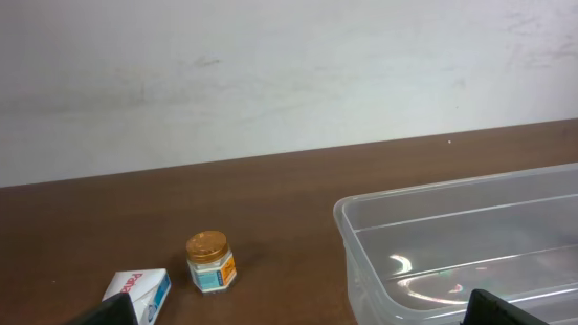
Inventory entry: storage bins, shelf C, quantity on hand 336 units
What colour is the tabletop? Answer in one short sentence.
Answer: The tabletop is dark brown.
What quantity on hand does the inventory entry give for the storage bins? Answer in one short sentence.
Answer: The entry gives 336 units on hand.
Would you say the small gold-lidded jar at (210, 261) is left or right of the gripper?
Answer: left
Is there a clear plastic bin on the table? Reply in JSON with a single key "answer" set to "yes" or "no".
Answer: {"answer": "yes"}
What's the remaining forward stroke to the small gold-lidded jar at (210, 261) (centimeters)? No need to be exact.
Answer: 18
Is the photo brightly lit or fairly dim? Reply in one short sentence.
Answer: The photo is fairly dim.
